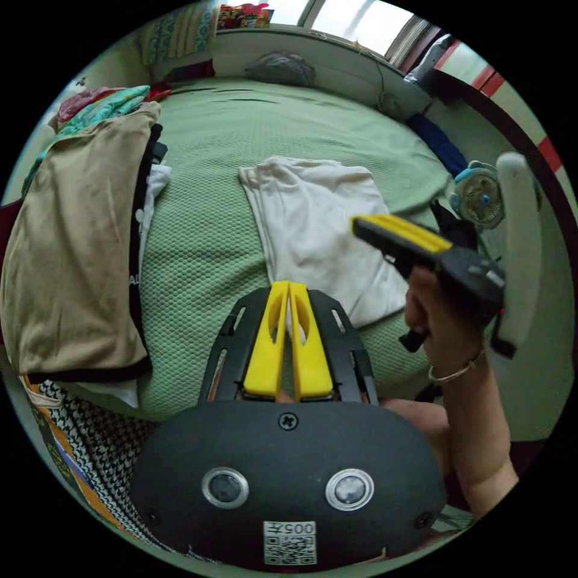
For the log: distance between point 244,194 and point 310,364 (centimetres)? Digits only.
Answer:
24.3
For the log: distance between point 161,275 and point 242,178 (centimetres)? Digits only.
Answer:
18.5
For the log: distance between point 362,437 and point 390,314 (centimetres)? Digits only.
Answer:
23.2
